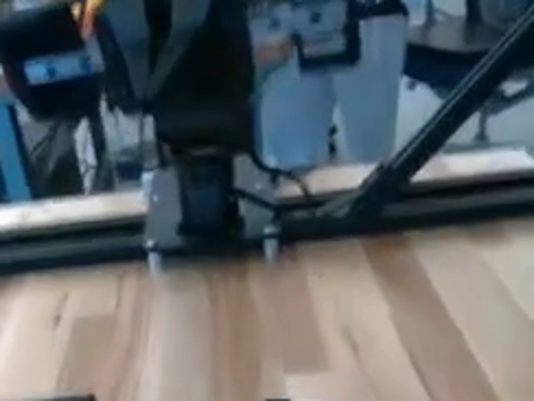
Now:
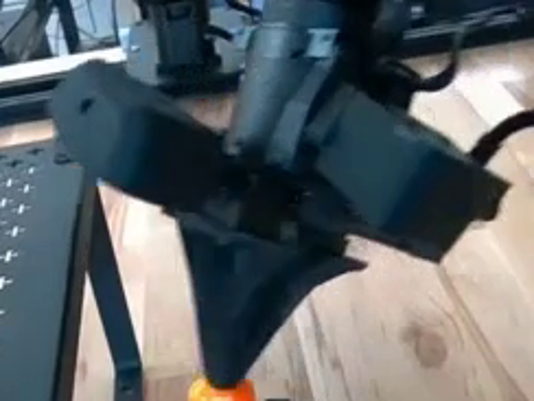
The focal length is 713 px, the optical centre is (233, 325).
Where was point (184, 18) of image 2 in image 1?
[210, 182]
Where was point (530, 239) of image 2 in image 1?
out of view
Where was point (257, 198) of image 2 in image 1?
out of view
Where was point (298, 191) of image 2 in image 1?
out of view
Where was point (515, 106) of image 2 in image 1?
out of view
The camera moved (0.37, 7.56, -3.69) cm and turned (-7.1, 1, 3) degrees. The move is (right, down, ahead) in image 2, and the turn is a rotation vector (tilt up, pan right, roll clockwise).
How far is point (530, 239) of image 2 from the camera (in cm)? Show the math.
In image 1: out of view, so can't triangulate
Depth ≈ 43.1 cm
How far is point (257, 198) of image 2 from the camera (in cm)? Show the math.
In image 1: out of view, so can't triangulate
Depth ≈ 26.6 cm
